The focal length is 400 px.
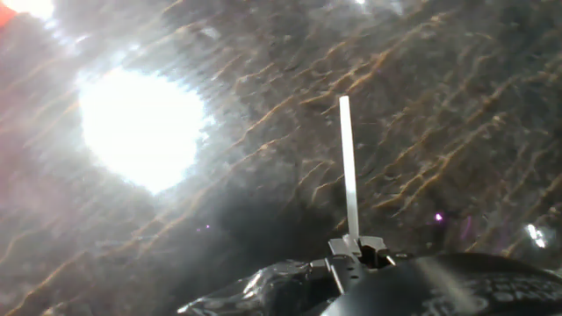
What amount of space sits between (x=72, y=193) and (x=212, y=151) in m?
0.139

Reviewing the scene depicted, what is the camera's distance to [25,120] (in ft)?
1.230

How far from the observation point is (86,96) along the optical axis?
15.25 inches

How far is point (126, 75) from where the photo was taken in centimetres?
39.6

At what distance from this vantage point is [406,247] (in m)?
0.471

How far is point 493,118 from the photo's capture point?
0.499 m

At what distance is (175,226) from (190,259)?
0.038 meters

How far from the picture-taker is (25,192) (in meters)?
0.375

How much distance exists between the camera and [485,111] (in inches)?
19.52

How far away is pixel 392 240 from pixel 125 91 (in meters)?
0.334

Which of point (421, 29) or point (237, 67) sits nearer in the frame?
point (237, 67)

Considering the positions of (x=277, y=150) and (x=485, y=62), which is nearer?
(x=277, y=150)

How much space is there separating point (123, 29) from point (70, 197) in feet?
0.566

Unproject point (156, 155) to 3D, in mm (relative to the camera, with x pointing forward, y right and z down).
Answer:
(403, -132, -5)

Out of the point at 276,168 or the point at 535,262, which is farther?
the point at 535,262

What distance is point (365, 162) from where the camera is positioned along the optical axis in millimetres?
458

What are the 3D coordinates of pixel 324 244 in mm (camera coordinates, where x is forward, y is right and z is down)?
(446, 42, 94)

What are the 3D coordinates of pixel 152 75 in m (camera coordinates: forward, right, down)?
(0.402, -0.136, -0.085)

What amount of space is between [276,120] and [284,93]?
3.2 cm

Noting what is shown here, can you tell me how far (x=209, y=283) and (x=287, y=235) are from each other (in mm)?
96

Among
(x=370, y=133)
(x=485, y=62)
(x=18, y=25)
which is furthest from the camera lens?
(x=485, y=62)

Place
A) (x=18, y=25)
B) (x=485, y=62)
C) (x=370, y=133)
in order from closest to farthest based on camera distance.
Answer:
(x=18, y=25), (x=370, y=133), (x=485, y=62)

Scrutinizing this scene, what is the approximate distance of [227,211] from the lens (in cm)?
42.1
